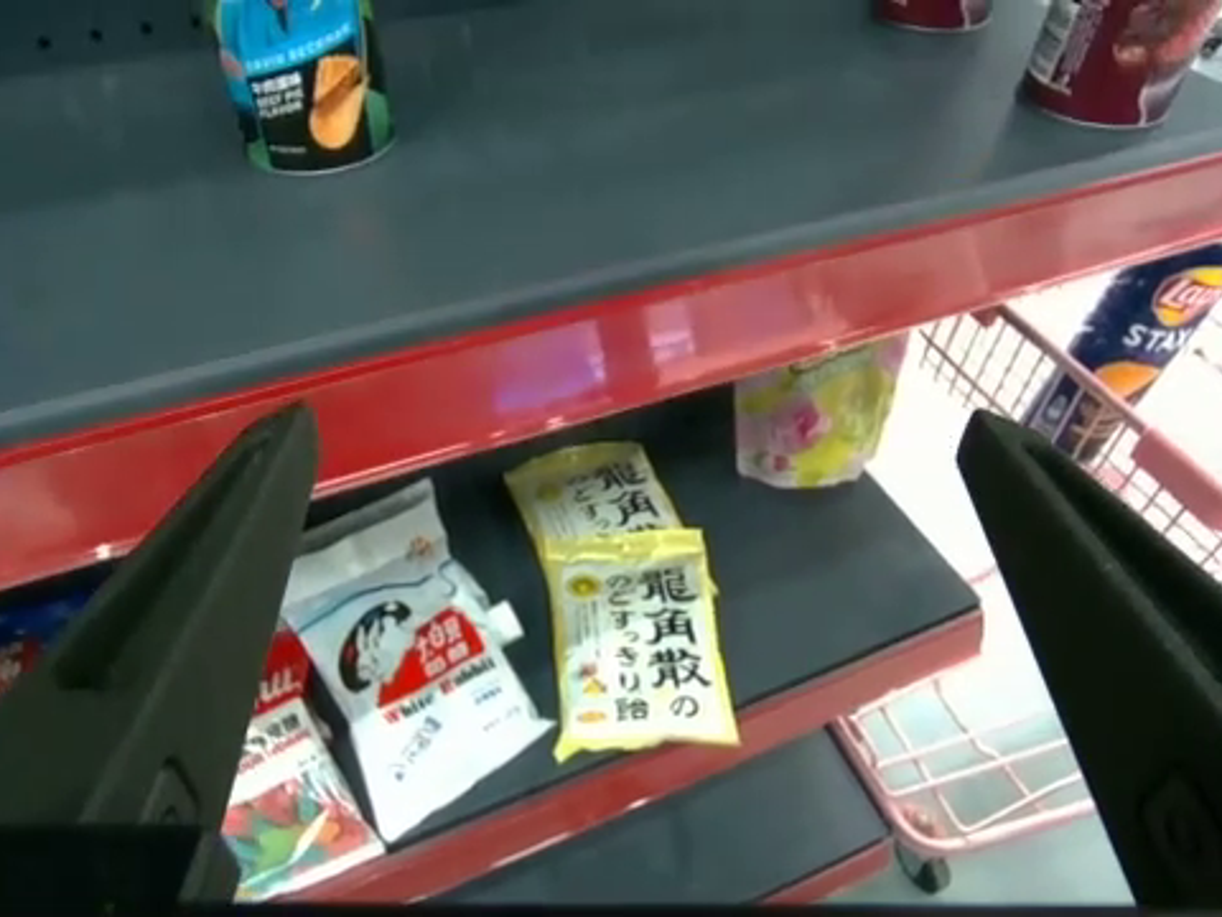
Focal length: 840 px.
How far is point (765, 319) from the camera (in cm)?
31.2
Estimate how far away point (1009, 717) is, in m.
1.175
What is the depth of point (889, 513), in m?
0.752
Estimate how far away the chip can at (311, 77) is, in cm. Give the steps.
Physical size ≈ 6.1 cm
Opposite edges: (231, 94), (381, 64)
Size in the image = √((381 - 231)² + (94 - 64)²) = 153 px
Depth = focal length × physical size / size in the image = 840 × 6.1 / 153 = 33.5 cm
